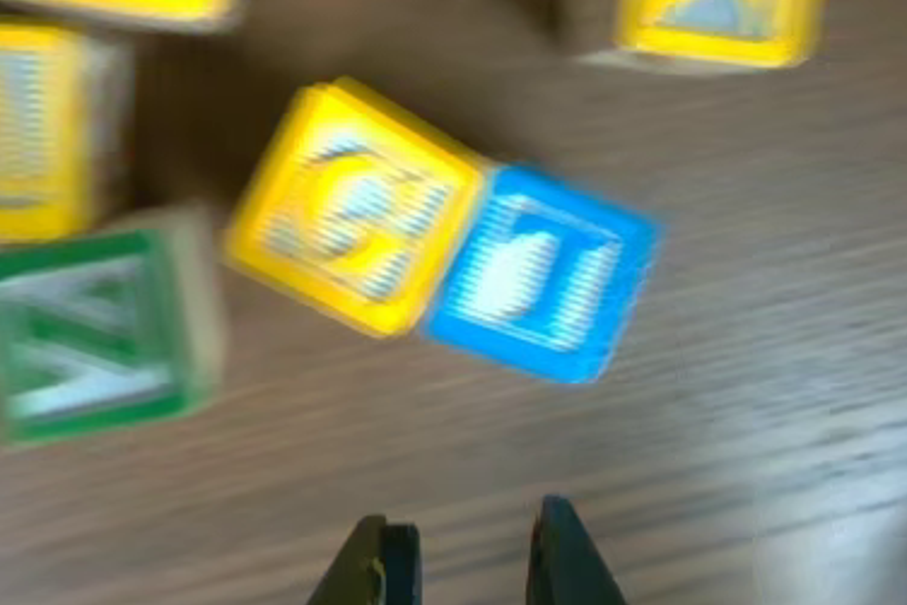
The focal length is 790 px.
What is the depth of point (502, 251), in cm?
12.5
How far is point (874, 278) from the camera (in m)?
0.174
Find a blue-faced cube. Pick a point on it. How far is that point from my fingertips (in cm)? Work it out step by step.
Where the fingertips would meet: pixel (436, 556), depth ≈ 9.5 cm
Blue-faced cube: pixel (543, 285), depth ≈ 12.8 cm
Ahead = object depth - fingertip depth = 12.8 - 9.5 = 3.3 cm
Right of the fingertips ≈ 1.7 cm
Down from the fingertips ≈ -3.3 cm
Straight-line distance = √(ahead² + right² + down²) = √(3.3² + 1.7² + (-3.3)²) = 5.0 cm
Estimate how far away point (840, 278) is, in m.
0.173
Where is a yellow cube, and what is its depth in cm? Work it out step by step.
Pixel: (365, 189)
Edge pixels: (264, 158), (453, 254)
Size in the image = √((453 - 264)² + (254 - 158)²) = 212 px
Real size ≈ 3.2 cm
Distance from the camera = focal length · real size / size in the image = 790 · 3.2 / 212 = 11.9 cm
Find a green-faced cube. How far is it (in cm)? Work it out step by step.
Pixel: (97, 316)
Edge pixels: (82, 237), (119, 424)
Size in the image = √((119 - 82)² + (424 - 237)²) = 191 px
Real size ≈ 3.0 cm
Distance from the camera = focal length · real size / size in the image = 790 · 3.0 / 191 = 12.4 cm
